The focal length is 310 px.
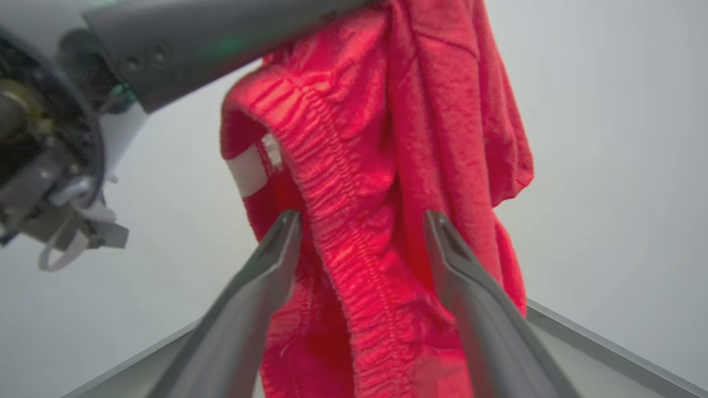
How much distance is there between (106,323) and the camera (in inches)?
18.60

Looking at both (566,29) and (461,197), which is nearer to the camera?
(461,197)

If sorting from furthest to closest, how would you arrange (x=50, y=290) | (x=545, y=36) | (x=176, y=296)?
(x=176, y=296) > (x=545, y=36) > (x=50, y=290)

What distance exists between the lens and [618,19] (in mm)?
391

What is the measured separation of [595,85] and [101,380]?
36.17 inches

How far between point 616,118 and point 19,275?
84.8 cm

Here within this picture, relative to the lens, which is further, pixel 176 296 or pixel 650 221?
pixel 176 296

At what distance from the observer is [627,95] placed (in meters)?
0.415

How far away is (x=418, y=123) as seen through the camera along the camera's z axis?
0.352 feet

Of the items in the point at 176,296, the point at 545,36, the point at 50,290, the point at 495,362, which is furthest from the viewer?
the point at 176,296

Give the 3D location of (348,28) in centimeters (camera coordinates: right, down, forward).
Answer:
(-0.2, -5.6, 10.0)

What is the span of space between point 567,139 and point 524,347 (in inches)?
21.17

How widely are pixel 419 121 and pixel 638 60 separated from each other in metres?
0.486

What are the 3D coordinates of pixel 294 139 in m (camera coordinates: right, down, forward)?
(-0.018, -0.018, 0.093)

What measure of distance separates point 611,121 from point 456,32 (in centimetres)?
48.5

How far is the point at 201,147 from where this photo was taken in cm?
47.7

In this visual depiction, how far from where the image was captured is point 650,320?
487 millimetres

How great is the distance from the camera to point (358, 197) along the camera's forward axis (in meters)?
0.106

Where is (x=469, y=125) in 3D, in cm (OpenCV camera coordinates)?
(4.0, -2.5, 10.6)

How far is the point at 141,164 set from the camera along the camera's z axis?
427 millimetres

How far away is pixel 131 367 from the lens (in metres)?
0.574

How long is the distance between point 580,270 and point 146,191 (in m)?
0.729

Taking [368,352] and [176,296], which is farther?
[176,296]
